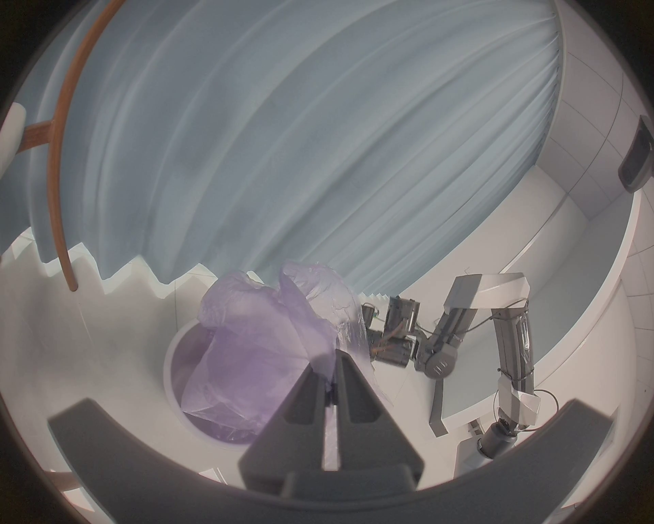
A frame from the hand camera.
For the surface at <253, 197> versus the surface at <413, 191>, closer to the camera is the surface at <253, 197>.
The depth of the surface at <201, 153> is 23.5 centimetres.
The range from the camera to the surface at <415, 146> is 43.9 centimetres.
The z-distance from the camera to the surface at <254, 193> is 39.6 centimetres.
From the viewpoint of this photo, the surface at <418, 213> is 79.3 centimetres away.
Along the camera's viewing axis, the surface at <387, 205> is 64.0 centimetres out.
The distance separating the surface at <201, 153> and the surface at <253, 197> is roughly 17.2 centimetres.
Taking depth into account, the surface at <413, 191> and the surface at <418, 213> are 19.1 centimetres apart.
